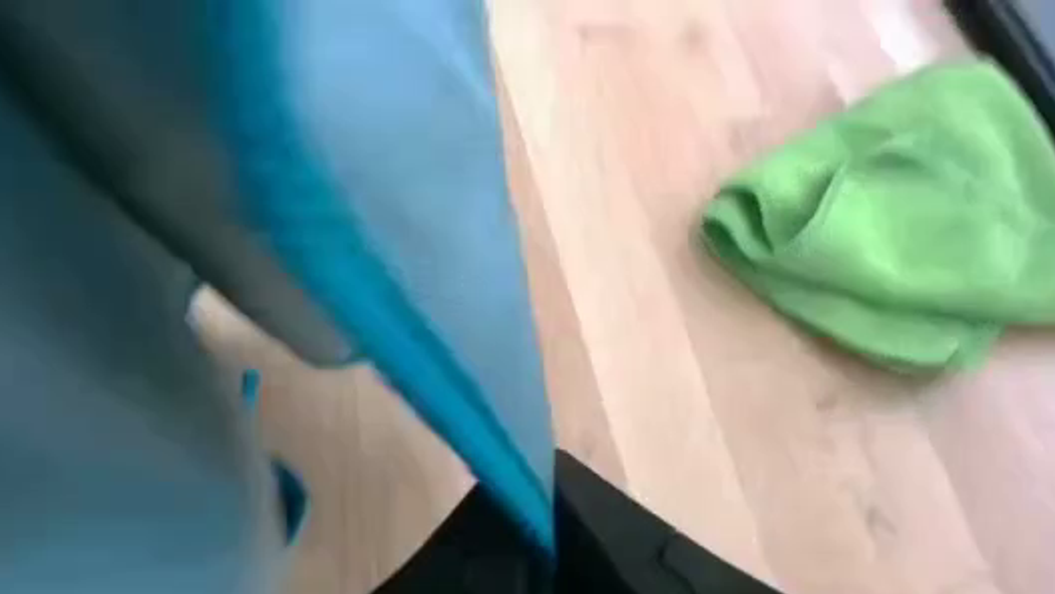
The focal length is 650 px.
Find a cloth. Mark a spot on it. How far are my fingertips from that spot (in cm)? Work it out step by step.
Where the fingertips would meet: pixel (528, 476), depth: about 10.9 cm
Cloth: pixel (907, 229), depth: about 28.8 cm
Ahead = object depth - fingertip depth = 28.8 - 10.9 = 17.9 cm
Right of the fingertips: about 18.7 cm
Down from the fingertips: about -7.9 cm
Distance = sqrt(ahead^2 + right^2 + down^2) = sqrt(17.9^2 + 18.7^2 + (-7.9)^2) = 27.1 cm
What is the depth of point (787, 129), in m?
0.335
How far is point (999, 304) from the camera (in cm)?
28.3
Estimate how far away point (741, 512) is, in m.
0.248
